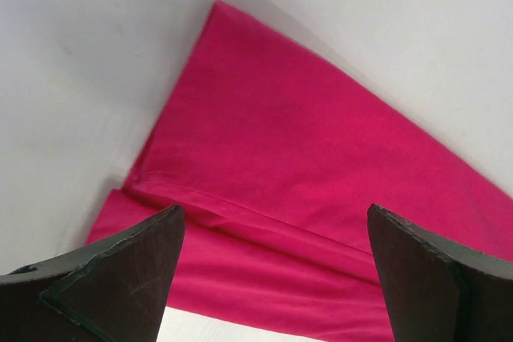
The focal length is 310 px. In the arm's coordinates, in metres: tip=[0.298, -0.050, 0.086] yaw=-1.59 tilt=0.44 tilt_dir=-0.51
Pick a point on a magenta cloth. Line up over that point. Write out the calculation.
Magenta cloth: at (279, 149)
Going straight down, the gripper lands at: (255, 151)
Gap right in the picture ≈ 0.017 m
Gap up in the picture ≈ 0.000 m
Picture right, in the arm's axes = (cos(yaw), sin(yaw)) = (cos(-1.59), sin(-1.59)) = (-0.019, -1.000)
Picture up, in the arm's axes = (-sin(yaw), cos(yaw)) = (1.000, -0.019)
Move = gap right × picture right + gap up × picture up = 0.017 × (-0.019, -1.000) + 0.000 × (1.000, -0.019) = (0.000, -0.017) m
Target = tip + move = (0.298, -0.050) + (0.000, -0.017) = (0.298, -0.067) m
Distance to move = √(0.000² + (-0.017)²) = 0.017 m
Lined up already (within 0.02 m)? 0.017 < 0.02, so yes
